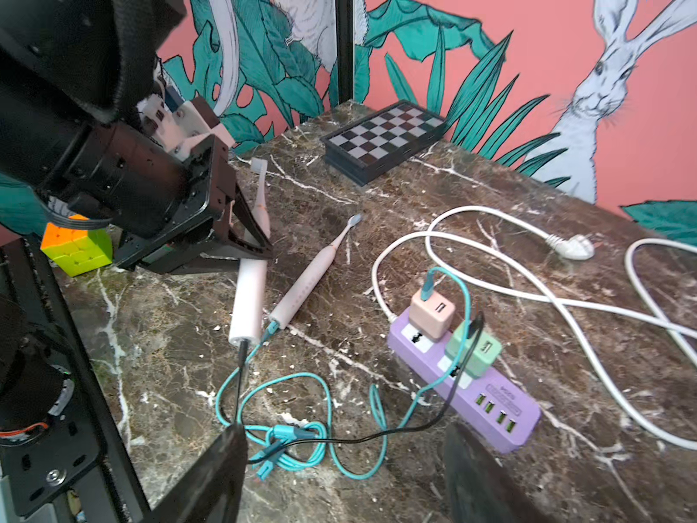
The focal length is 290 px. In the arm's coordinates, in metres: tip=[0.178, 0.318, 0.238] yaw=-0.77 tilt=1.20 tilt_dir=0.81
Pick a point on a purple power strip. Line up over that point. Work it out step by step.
Purple power strip: pixel (493, 407)
Spot straight below the gripper: (347, 511)
Gap right in the image ≈ 0.141 m
Gap up in the image ≈ 0.073 m
Image right, in the arm's axes = (cos(yaw), sin(yaw)) = (cos(-0.77), sin(-0.77)) = (0.718, -0.696)
Image up, in the arm's axes = (-sin(yaw), cos(yaw)) = (0.696, 0.718)
Move = gap right × image right + gap up × image up = 0.141 × (0.718, -0.696) + 0.073 × (0.696, 0.718) = (0.152, -0.046) m
Goal = tip + move = (0.178, 0.318) + (0.152, -0.046) = (0.330, 0.272) m
Length of the move = √(0.152² + (-0.046)²) = 0.159 m
Lined up before moving (within 0.02 m)? 0.159 ≥ 0.02, so no
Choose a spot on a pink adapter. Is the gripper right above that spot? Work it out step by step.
Pink adapter: pixel (430, 315)
Spot straight below the gripper: (347, 511)
Gap right in the image ≈ 0.083 m
Gap up in the image ≈ 0.139 m
Image right, in the arm's axes = (cos(yaw), sin(yaw)) = (cos(-0.77), sin(-0.77)) = (0.718, -0.696)
Image up, in the arm's axes = (-sin(yaw), cos(yaw)) = (0.696, 0.718)
Move = gap right × image right + gap up × image up = 0.083 × (0.718, -0.696) + 0.139 × (0.696, 0.718) = (0.156, 0.042) m
Goal = tip + move = (0.178, 0.318) + (0.156, 0.042) = (0.334, 0.360) m
Length of the move = √(0.156² + 0.042²) = 0.162 m
Lined up (within 0.02 m)? 0.162 ≥ 0.02, so no
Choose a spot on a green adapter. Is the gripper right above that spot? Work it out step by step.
Green adapter: pixel (473, 350)
Spot straight below the gripper: (347, 511)
Gap right in the image ≈ 0.116 m
Gap up in the image ≈ 0.104 m
Image right, in the arm's axes = (cos(yaw), sin(yaw)) = (cos(-0.77), sin(-0.77)) = (0.718, -0.696)
Image up, in the arm's axes = (-sin(yaw), cos(yaw)) = (0.696, 0.718)
Move = gap right × image right + gap up × image up = 0.116 × (0.718, -0.696) + 0.104 × (0.696, 0.718) = (0.156, -0.006) m
Goal = tip + move = (0.178, 0.318) + (0.156, -0.006) = (0.334, 0.312) m
Length of the move = √(0.156² + (-0.006)²) = 0.156 m
Lined up (within 0.02 m)? 0.156 ≥ 0.02, so no
